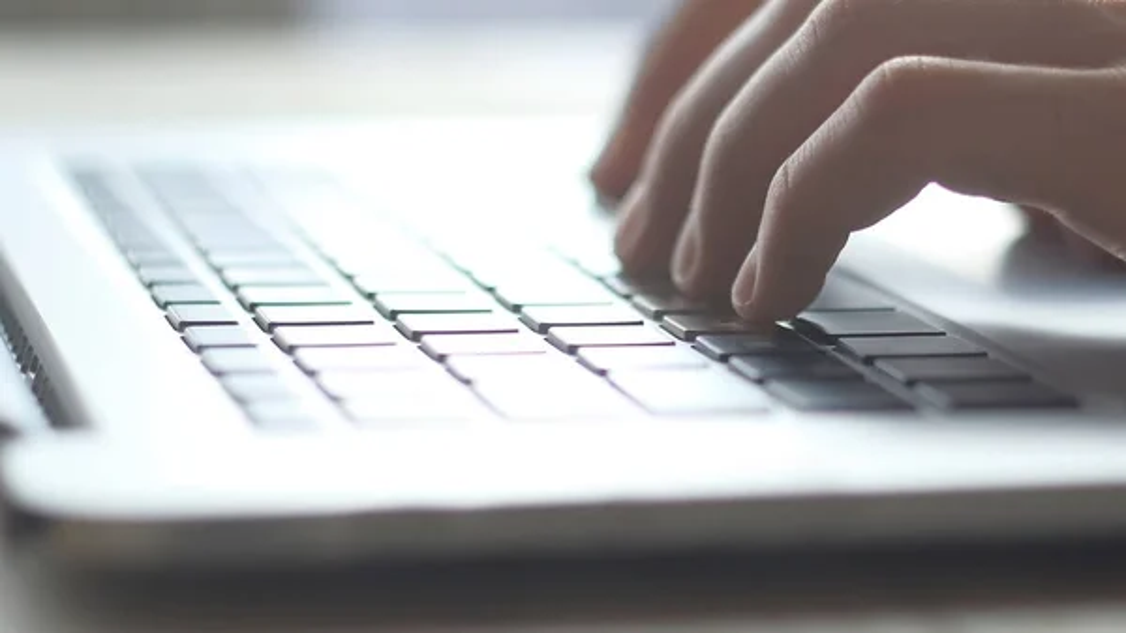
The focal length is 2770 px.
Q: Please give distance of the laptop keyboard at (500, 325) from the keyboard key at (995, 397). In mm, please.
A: 67 millimetres
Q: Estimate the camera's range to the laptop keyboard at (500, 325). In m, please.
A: 0.35 metres
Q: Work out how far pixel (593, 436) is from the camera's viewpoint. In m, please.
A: 0.30 metres
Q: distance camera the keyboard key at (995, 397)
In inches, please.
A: 12 inches
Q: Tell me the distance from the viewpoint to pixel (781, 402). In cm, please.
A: 32 centimetres
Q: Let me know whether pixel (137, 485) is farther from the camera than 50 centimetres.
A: Nope
